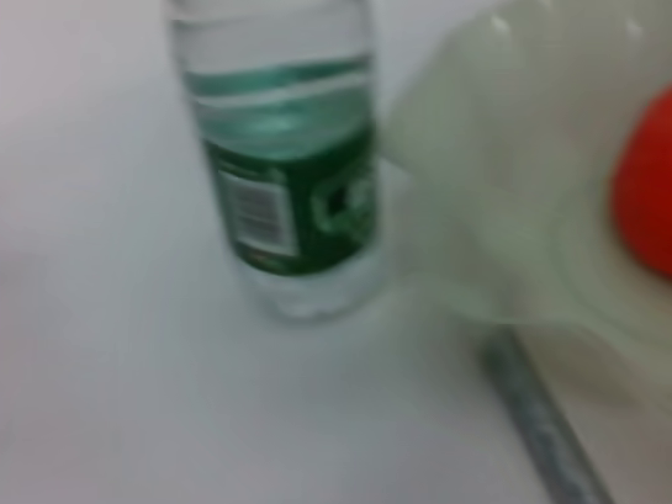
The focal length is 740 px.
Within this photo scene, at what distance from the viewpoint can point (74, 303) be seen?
293 mm

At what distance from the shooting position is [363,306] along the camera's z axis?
0.284 meters

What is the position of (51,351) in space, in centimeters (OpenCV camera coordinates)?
(-10.6, 3.7, 27.9)

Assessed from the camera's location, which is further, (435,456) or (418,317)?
(418,317)

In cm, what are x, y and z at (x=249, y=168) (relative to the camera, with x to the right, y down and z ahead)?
(-2.6, -2.5, 22.4)

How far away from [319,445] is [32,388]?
106mm

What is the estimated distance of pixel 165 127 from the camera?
1.191 feet

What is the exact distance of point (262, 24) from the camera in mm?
195

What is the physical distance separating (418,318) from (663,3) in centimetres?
17.1

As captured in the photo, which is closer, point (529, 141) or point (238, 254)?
point (238, 254)

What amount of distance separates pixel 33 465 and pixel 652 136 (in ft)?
0.783

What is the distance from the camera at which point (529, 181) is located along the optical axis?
0.313 meters

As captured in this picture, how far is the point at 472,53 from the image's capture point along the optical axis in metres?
0.299

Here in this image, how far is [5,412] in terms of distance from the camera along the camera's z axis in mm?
263

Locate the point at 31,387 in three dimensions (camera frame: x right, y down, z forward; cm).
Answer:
(-10.9, 4.9, 26.9)

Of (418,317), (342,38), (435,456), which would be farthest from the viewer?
(418,317)

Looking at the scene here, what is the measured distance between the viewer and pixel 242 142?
21.9cm

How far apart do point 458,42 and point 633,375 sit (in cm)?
14.1

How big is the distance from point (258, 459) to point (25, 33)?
1.005 feet

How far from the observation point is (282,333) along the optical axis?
277mm

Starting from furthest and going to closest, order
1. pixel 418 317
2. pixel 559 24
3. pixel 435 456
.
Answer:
pixel 559 24
pixel 418 317
pixel 435 456
